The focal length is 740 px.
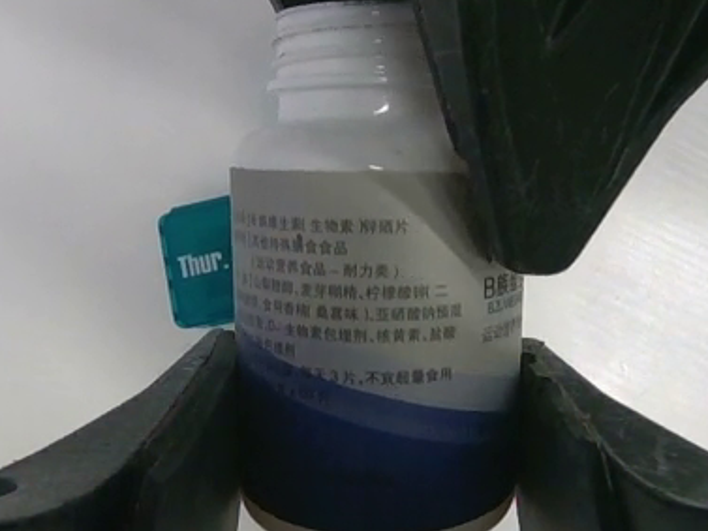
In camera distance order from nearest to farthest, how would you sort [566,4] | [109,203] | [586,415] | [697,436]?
1. [566,4]
2. [586,415]
3. [697,436]
4. [109,203]

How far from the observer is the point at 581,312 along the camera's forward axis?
0.240m

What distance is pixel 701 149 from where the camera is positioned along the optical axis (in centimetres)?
24.3

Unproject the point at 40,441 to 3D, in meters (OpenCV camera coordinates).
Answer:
(-0.107, 0.060, 0.258)

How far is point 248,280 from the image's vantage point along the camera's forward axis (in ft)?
0.398

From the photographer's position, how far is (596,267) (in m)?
0.242

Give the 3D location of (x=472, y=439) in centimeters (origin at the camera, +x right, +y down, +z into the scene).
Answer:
(1.8, 2.7, 11.3)

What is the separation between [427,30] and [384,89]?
3.2 centimetres

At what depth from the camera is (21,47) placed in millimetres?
279

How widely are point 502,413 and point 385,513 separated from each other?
0.081ft

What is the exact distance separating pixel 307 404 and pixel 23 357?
0.186 meters

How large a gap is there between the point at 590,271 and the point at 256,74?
136 mm

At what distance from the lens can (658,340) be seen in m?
0.236

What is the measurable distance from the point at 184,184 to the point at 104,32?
6.7cm

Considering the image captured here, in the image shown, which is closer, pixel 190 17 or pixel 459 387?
pixel 459 387

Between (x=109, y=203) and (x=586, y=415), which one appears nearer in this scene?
(x=586, y=415)

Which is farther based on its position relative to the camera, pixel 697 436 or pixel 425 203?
pixel 697 436

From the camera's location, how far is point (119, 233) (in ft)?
0.867

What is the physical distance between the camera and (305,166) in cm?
11.2

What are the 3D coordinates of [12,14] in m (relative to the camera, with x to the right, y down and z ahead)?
(-0.127, -0.094, 0.281)

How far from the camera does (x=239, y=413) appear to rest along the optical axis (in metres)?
0.130

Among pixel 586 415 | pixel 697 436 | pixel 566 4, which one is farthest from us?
pixel 697 436

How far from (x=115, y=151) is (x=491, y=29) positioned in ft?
0.717
